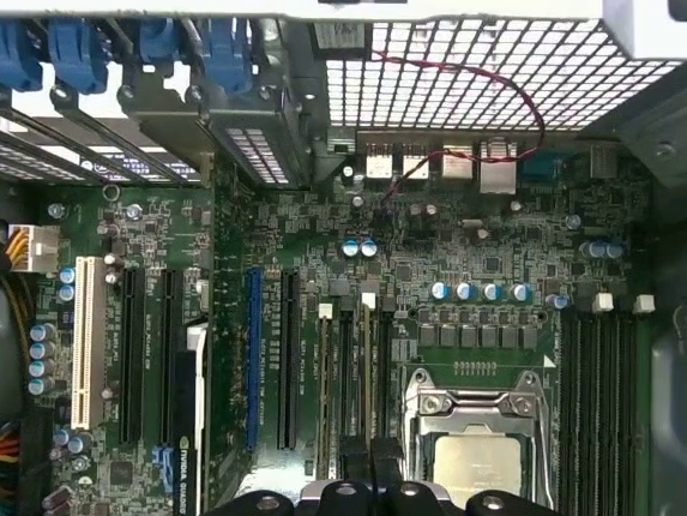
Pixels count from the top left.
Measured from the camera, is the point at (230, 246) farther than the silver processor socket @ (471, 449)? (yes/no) no
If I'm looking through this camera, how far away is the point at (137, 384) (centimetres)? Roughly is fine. ~24 centimetres
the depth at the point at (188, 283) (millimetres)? ~245 millimetres
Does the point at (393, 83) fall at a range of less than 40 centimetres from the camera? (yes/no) yes
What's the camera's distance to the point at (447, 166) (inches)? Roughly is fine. ~9 inches
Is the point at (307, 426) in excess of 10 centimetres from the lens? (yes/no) yes
